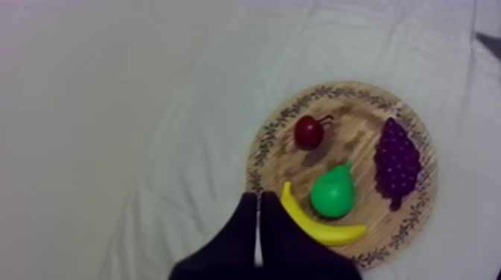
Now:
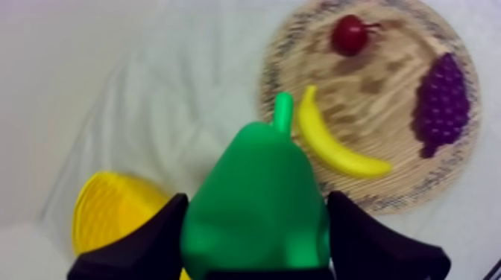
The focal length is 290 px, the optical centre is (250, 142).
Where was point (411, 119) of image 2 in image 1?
[375, 183]
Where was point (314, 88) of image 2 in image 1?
[289, 183]
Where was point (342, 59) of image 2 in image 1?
[307, 153]
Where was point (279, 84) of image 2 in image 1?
[261, 187]
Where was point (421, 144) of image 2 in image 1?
[389, 200]
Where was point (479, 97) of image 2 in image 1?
[429, 142]
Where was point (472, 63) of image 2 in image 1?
[416, 116]
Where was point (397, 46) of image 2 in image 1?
[350, 127]
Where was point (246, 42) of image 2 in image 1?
[230, 159]
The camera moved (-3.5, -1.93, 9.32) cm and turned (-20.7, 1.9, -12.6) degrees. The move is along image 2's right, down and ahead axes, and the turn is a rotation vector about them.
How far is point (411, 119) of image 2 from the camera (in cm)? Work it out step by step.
Same point in image 1: (375, 183)
Lens distortion: too large to triangulate
Depth ~ 35.6 cm
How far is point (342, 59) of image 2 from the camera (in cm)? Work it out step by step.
Same point in image 1: (307, 153)
Lens distortion: too large to triangulate
Depth ~ 38.2 cm
